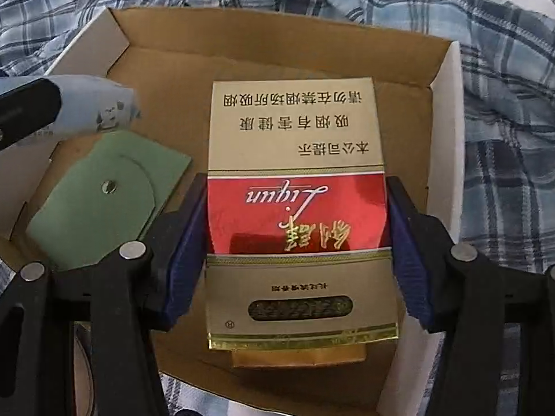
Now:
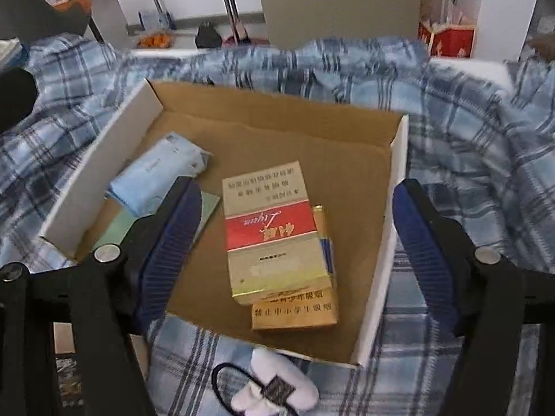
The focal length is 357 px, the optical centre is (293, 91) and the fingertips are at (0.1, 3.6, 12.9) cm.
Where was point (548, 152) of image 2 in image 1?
out of view
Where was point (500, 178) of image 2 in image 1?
out of view
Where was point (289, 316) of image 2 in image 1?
[289, 353]
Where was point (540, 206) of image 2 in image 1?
out of view
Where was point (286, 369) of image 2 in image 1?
out of view
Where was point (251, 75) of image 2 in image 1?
out of view
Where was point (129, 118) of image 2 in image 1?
[82, 53]
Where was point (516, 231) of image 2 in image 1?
out of view
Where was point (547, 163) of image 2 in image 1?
out of view
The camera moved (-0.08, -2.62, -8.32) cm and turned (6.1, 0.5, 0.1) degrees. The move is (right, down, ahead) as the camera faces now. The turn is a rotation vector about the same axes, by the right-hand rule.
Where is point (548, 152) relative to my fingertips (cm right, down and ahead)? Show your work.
Match in image 1: out of view, so can't triangulate
Depth ≈ 21.7 cm
Right of the camera ≈ 19.3 cm
Down from the camera ≈ 4.6 cm
Offset = (right, down, depth) - fingertips = (19.3, 4.6, 21.7) - (0.1, 3.6, 12.9) = (19.2, 1.0, 8.8) cm
Between the fingers? no
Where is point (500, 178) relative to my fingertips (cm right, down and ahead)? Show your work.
Match in image 1: out of view, so can't triangulate
Depth ≈ 22.7 cm
Right of the camera ≈ 15.3 cm
Down from the camera ≈ 6.5 cm
Offset = (right, down, depth) - fingertips = (15.3, 6.5, 22.7) - (0.1, 3.6, 12.9) = (15.2, 2.9, 9.8) cm
Between the fingers? no
